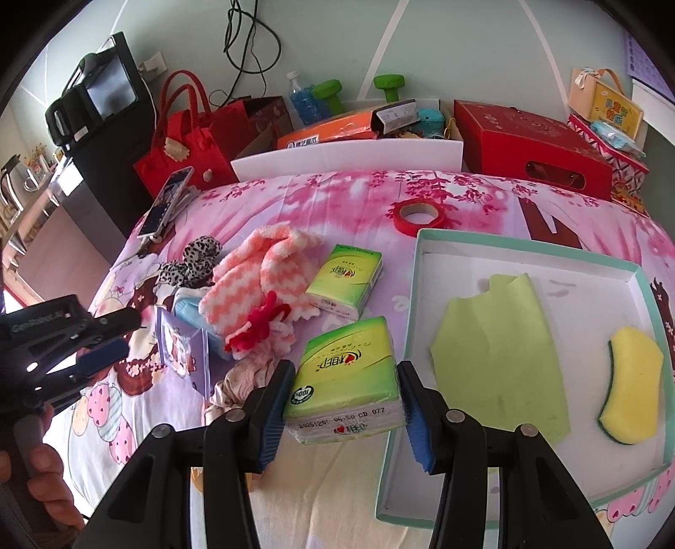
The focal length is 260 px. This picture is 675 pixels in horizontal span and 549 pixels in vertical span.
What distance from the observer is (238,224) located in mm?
330

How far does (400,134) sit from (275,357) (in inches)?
16.35

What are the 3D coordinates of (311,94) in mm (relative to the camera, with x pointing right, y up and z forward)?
(-72, 486, 475)

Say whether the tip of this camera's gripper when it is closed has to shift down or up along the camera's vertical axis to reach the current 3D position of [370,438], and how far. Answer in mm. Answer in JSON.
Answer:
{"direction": "down", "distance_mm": 60}

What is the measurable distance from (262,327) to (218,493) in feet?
0.471

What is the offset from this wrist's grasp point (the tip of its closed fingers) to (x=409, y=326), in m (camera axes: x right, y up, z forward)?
(0.046, 0.017, 0.047)

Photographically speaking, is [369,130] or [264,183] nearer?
[369,130]

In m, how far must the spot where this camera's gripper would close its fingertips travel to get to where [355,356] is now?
0.024

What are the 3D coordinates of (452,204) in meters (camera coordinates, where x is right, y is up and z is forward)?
(0.133, 0.114, 0.279)

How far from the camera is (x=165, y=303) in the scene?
0.893 ft

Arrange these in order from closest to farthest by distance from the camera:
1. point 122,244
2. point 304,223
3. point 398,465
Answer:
point 398,465 → point 304,223 → point 122,244

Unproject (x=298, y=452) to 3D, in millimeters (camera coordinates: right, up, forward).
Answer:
(-31, -110, 162)

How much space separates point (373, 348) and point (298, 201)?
0.913 feet

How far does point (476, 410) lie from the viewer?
0.153 m

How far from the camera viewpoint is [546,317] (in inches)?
6.97

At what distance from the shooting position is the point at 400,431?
0.516 feet

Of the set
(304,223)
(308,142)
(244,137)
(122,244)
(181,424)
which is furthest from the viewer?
(122,244)

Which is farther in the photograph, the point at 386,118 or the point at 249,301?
the point at 386,118

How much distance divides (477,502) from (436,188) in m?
0.334

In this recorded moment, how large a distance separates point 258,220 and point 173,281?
13.8 cm

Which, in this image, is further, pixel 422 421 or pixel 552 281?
pixel 552 281

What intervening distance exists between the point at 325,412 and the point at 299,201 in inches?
11.93

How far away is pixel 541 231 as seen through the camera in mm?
233

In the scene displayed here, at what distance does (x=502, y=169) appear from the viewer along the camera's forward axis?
0.345m

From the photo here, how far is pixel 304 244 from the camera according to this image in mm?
218

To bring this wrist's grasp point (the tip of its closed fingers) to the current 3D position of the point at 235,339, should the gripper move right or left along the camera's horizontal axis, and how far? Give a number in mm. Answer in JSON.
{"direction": "left", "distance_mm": 76}

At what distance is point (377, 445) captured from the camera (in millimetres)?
157
